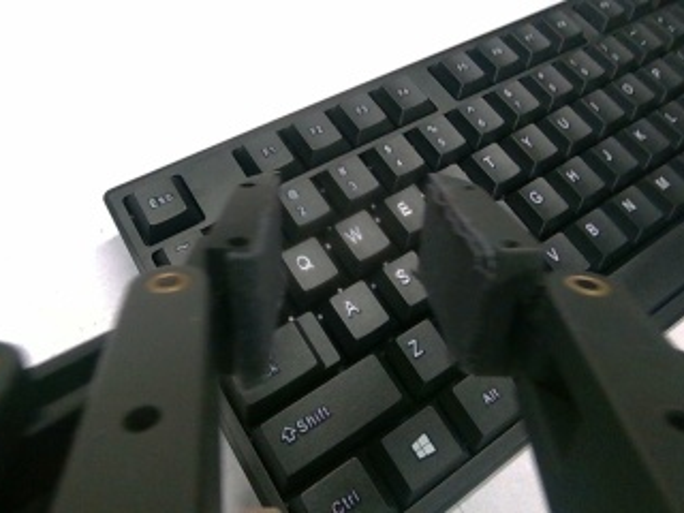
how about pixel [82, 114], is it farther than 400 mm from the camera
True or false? false
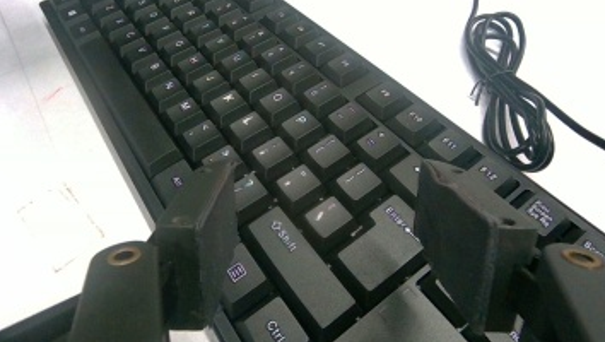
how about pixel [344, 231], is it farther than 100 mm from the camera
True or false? true
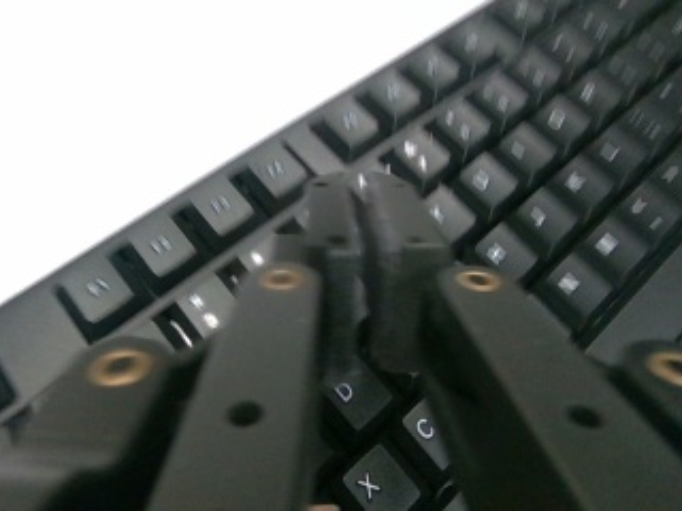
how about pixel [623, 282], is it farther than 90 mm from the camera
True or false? true
